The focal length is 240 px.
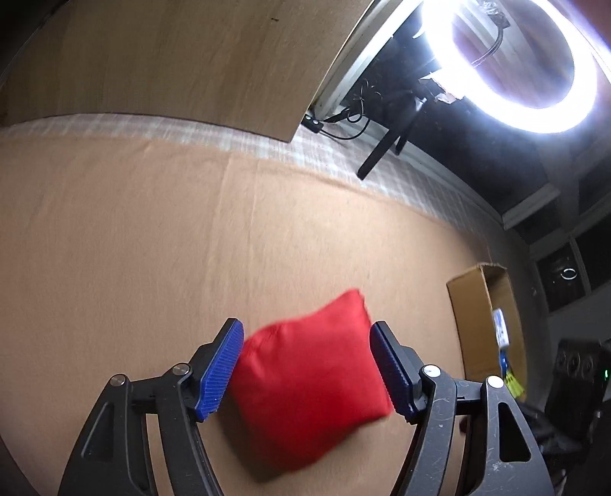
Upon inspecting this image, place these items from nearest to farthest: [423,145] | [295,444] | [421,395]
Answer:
1. [421,395]
2. [295,444]
3. [423,145]

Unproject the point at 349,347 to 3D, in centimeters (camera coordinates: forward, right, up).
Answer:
(15.2, 3.0, -6.1)

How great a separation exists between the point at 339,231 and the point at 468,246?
352 mm

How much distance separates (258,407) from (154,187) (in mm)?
204

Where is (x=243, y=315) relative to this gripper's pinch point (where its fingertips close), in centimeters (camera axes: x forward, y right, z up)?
(4.1, -4.9, -0.8)

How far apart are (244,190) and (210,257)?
0.264 feet

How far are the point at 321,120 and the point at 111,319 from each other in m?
0.404

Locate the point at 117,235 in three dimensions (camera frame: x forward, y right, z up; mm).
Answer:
(146, -156, 19)

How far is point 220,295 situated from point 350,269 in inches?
5.18

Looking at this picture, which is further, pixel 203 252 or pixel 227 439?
pixel 203 252

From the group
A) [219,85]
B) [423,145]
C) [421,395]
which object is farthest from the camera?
[423,145]

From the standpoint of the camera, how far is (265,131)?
0.879ft

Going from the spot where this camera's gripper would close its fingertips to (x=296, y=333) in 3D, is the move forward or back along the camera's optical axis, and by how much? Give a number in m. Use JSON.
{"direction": "forward", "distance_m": 0.025}

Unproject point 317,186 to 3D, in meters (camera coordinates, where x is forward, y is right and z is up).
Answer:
(0.269, 0.012, 0.087)

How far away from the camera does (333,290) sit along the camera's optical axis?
0.717ft

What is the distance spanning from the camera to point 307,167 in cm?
28.2

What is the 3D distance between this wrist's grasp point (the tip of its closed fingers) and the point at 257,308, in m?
0.063

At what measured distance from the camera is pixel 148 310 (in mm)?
139

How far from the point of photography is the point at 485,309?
244 millimetres

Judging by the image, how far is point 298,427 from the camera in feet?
0.399

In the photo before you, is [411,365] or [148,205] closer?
[411,365]

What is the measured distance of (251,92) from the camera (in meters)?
0.221

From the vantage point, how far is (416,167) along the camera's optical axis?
1.514 ft

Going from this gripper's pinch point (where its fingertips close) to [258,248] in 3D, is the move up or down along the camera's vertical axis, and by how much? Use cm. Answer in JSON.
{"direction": "up", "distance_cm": 4.5}

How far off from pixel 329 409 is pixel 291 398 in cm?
2.6

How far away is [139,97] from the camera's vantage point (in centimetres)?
18.1
